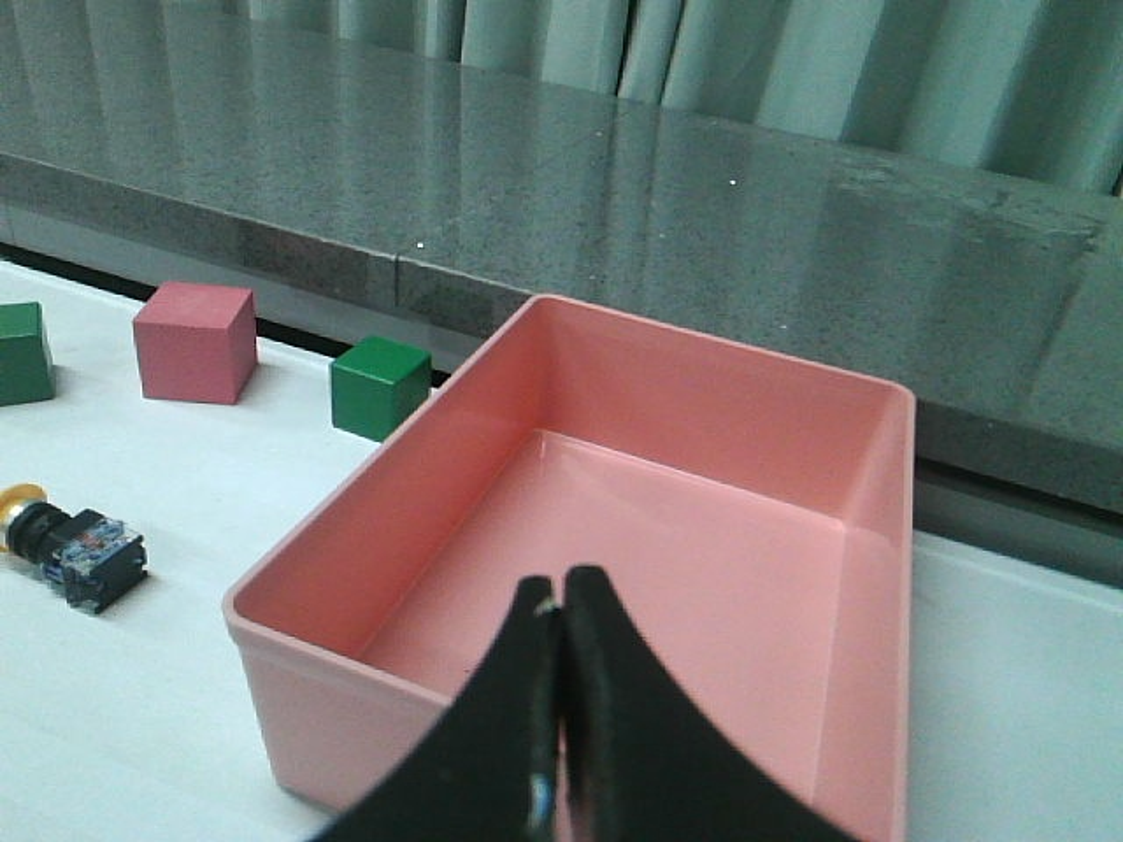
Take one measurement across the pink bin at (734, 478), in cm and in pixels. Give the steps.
True size ≈ 25.8 cm
Edge pixels: (281, 542), (910, 579)
Apparent size = sqrt((910 - 281)^2 + (579 - 542)^2) = 630 px
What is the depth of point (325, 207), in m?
0.657
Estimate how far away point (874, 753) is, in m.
0.314
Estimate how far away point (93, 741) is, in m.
0.368
